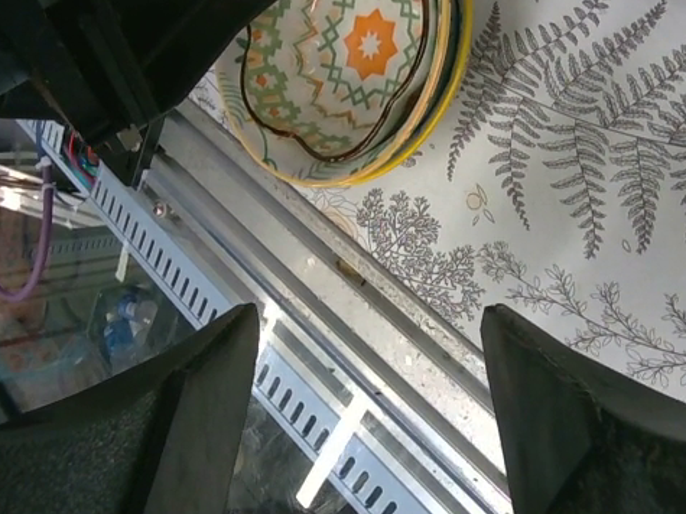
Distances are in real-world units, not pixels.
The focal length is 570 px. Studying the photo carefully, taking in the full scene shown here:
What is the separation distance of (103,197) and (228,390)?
1.244ft

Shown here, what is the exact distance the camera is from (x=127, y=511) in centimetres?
7.1

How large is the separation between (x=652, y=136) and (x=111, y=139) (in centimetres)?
19.3

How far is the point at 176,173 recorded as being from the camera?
39.1 cm

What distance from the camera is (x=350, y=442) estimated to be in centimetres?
32.4

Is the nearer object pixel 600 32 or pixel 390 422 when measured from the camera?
pixel 600 32

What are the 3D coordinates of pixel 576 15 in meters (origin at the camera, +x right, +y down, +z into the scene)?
(0.094, -0.097, 0.218)

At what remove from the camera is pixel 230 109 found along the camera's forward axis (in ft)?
0.84

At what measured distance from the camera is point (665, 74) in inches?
7.95

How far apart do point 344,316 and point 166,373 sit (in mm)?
222

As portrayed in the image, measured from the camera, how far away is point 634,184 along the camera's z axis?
21.4cm

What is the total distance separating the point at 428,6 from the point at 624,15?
77mm

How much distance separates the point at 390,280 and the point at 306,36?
0.12 metres

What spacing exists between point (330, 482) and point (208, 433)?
25.7cm

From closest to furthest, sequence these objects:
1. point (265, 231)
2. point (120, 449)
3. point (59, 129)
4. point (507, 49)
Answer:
point (120, 449) → point (507, 49) → point (265, 231) → point (59, 129)

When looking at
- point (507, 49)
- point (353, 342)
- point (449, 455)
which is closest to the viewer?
point (507, 49)

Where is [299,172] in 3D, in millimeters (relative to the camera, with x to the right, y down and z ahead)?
(-18, -36, 238)

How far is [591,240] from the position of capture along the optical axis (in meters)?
0.23

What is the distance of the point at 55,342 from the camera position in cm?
53.2

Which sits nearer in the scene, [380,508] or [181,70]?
[181,70]

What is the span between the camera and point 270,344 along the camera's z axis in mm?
353

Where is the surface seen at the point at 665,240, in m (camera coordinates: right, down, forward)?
(0.124, -0.006, 0.210)

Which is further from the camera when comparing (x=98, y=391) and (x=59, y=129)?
(x=59, y=129)
